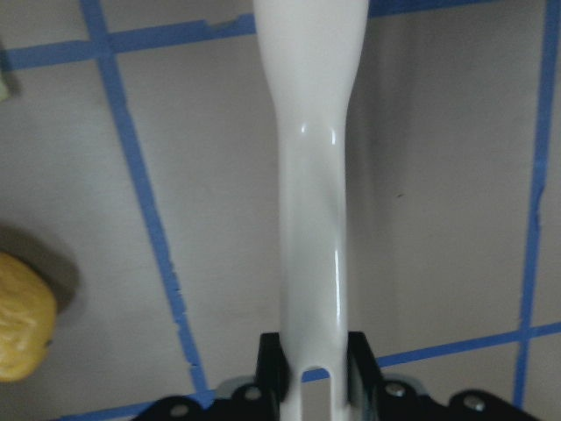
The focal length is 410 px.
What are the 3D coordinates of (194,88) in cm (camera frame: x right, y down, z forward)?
(-4.9, -6.4, 21.6)

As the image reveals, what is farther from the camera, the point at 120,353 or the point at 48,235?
the point at 120,353

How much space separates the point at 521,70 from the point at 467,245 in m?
0.112

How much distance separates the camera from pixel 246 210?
245 millimetres

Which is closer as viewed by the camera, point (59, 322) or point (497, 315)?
point (59, 322)

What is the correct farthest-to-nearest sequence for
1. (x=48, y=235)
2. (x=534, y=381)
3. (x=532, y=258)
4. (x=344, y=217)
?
1. (x=534, y=381)
2. (x=532, y=258)
3. (x=48, y=235)
4. (x=344, y=217)

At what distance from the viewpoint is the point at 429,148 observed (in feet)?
0.801

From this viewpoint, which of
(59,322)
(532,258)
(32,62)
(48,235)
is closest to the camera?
(32,62)

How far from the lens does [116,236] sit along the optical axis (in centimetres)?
24.1

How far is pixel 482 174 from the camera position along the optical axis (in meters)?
0.254

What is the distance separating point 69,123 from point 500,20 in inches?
9.48

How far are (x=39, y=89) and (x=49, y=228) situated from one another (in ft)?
0.258

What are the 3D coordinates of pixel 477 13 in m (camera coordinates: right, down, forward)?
(0.104, -0.106, 0.219)

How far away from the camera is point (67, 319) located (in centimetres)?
25.7

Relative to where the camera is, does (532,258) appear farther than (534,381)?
No

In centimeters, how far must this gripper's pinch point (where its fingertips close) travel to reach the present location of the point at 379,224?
12.1

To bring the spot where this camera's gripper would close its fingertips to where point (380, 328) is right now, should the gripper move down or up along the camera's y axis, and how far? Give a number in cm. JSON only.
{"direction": "down", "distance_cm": 2.6}

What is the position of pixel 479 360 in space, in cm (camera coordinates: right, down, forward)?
(14.9, 11.7, 31.0)

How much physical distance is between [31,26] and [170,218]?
0.390 feet

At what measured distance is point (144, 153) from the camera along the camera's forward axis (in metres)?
0.226

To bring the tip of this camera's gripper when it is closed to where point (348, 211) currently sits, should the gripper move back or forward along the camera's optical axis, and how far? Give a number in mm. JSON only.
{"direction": "forward", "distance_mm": 93}

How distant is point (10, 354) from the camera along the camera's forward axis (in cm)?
20.9

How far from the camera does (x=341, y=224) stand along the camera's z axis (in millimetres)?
146

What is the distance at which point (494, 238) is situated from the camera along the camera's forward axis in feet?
0.892

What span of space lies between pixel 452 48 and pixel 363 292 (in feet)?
0.524

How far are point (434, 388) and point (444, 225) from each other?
0.140m

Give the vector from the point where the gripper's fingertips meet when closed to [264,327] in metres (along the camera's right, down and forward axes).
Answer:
(-0.025, 0.022, 0.117)
